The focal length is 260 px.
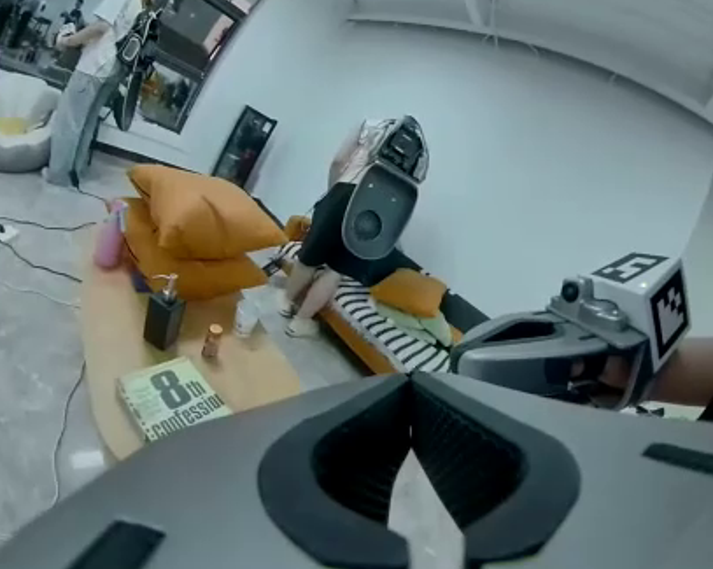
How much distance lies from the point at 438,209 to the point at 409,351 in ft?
3.75

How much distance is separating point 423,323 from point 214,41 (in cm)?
359.5

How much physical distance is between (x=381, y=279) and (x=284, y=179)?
1857mm

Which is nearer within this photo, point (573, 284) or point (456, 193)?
point (573, 284)

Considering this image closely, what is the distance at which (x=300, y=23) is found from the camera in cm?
224.8

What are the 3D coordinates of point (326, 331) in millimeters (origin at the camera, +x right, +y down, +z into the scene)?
(-200, 314, 1784)

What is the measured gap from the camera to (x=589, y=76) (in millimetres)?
1119

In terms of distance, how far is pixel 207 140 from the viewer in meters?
2.61

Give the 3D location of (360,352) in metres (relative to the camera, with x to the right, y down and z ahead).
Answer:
(0.014, 0.385, 1.494)

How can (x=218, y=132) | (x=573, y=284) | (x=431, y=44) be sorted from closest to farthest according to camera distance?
1. (x=573, y=284)
2. (x=431, y=44)
3. (x=218, y=132)

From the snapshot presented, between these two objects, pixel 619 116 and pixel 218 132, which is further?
pixel 218 132

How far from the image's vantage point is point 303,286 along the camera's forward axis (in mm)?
1591

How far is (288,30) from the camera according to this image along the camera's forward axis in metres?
2.25

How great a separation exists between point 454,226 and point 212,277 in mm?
1624

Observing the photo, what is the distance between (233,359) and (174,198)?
0.43m

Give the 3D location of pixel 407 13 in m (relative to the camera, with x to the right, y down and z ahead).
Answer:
(0.401, -2.845, 1.906)

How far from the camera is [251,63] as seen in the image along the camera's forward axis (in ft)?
7.62

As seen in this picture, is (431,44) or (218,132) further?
(218,132)

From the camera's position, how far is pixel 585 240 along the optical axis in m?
1.28

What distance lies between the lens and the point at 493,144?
64.42 inches

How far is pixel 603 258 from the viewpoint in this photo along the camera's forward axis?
1.22 m

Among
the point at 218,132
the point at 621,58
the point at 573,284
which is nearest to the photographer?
the point at 573,284

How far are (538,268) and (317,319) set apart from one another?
4.892 feet
